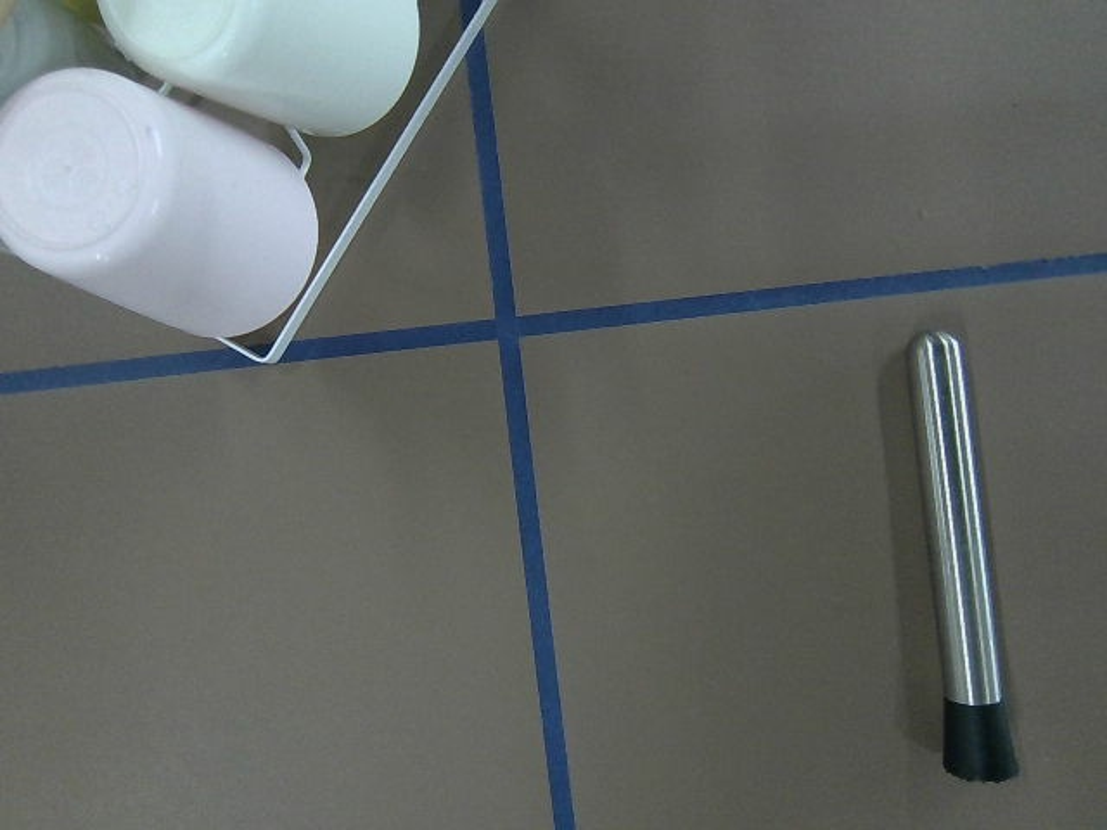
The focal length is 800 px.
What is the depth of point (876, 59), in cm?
39.2
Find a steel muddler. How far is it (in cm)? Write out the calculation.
Position in the image: (960, 554)
Edge pixels: (943, 333), (982, 781)
Size in the image = sqrt((982 - 943)^2 + (781 - 333)^2) = 450 px
Physical size ≈ 21.5 cm
Distance from the camera = focal length * physical size / size in the image = 800 * 21.5 / 450 = 38.2 cm
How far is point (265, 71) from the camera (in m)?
0.240
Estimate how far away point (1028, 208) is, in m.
0.396
